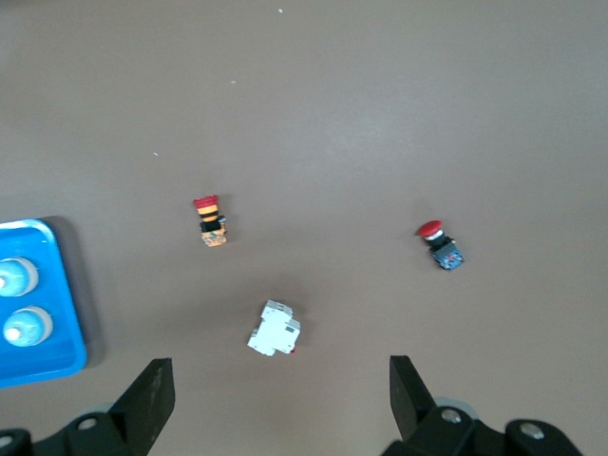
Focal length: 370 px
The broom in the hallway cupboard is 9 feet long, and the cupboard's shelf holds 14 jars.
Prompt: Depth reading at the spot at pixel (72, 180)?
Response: 587 mm

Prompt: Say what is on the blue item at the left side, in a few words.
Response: Two light-blue bottle-like objects

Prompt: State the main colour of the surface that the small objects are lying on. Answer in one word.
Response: Grey

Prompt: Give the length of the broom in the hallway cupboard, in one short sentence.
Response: The broom is 9 feet long.

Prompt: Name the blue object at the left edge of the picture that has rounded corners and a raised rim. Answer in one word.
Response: Tray

